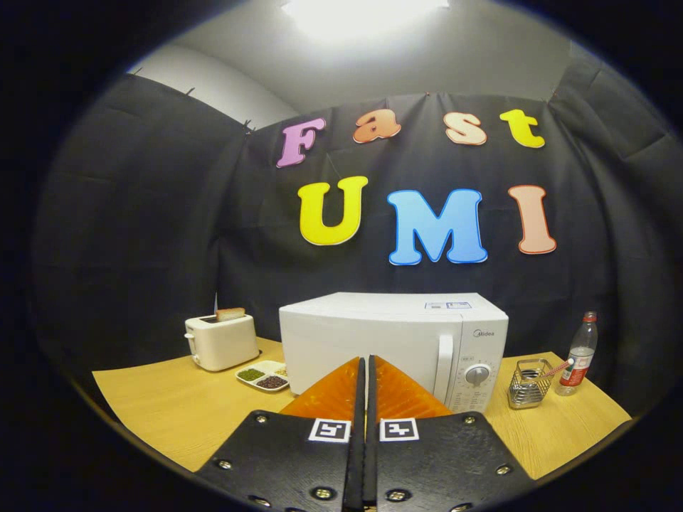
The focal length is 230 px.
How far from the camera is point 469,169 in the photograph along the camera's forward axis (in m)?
0.72

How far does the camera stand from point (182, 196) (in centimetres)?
87.8

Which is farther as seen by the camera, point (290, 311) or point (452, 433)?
point (290, 311)

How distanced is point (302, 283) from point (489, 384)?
0.75 metres

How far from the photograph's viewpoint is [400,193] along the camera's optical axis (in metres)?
0.80

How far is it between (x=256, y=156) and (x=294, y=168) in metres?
0.33

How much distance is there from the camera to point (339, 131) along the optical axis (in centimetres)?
98.5

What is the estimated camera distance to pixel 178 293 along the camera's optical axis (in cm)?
83.6

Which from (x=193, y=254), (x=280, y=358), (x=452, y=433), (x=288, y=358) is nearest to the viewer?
(x=452, y=433)

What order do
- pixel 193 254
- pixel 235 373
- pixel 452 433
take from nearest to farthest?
pixel 452 433, pixel 235 373, pixel 193 254

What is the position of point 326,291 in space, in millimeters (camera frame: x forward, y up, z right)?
(847, -150, -55)

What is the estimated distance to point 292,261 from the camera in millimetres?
922

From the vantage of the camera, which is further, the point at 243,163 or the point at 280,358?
the point at 243,163

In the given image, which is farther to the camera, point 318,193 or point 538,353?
point 318,193

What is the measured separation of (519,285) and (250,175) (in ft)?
4.32

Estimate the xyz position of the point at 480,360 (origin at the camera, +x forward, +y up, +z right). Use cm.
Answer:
(26.2, -17.4, 19.7)

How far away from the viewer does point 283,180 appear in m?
1.03

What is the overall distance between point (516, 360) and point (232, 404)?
723 mm

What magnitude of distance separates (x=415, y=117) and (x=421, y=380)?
43.94 inches

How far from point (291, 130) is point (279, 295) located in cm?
99.2

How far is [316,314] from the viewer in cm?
37.8

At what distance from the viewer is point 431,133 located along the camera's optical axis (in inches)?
31.54

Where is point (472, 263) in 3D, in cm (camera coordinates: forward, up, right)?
(66.5, -2.5, 41.9)
